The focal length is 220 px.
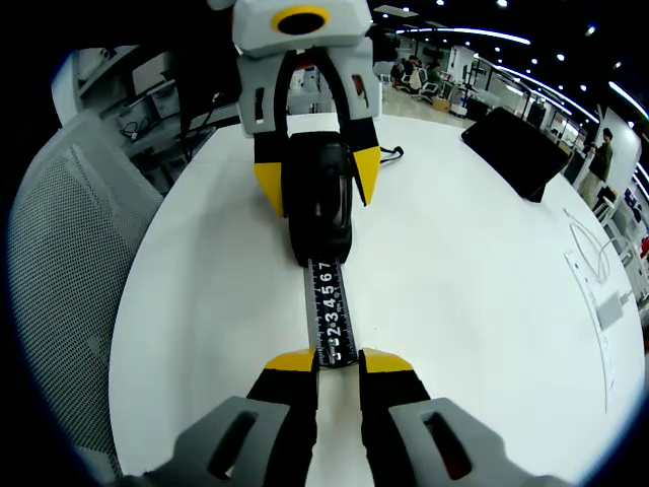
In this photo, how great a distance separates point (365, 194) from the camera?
0.158m

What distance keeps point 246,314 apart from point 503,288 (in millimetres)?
227

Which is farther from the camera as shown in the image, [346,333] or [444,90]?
[444,90]

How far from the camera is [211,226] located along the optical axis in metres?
0.195

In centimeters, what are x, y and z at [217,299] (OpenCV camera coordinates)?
(-8.9, 3.9, 14.7)

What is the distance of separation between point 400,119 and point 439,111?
431.5 cm

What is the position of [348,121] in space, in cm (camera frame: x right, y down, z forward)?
(1.1, -8.7, 12.7)

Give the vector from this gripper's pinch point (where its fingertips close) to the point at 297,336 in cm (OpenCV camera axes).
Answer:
(-2.7, -0.4, 0.9)

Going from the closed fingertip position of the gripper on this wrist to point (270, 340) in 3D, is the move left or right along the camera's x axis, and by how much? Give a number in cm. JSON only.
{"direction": "left", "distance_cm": 4.6}

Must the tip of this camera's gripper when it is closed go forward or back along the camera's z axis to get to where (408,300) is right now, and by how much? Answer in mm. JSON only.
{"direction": "forward", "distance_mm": 27}

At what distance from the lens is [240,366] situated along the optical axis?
0.387 ft

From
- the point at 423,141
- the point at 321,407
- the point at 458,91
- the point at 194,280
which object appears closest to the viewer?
the point at 321,407

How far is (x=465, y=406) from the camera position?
9.9 centimetres

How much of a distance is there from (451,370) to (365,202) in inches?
5.66

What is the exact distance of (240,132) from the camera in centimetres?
36.0

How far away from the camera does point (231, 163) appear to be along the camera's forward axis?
0.275 meters

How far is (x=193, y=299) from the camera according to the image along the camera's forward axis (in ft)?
0.476

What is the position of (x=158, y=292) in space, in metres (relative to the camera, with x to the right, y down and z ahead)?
(-0.157, 0.039, 0.145)

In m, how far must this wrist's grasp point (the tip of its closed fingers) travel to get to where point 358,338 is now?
0.016

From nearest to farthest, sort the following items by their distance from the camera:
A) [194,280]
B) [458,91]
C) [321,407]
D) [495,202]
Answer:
[321,407] → [194,280] → [495,202] → [458,91]

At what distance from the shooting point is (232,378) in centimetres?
11.2

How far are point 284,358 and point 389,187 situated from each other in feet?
0.705

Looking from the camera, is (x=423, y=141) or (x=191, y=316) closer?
(x=191, y=316)

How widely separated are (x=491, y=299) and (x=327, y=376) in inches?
6.01

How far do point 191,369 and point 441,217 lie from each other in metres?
0.269

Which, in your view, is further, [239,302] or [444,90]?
[444,90]

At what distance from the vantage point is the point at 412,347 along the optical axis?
130 mm
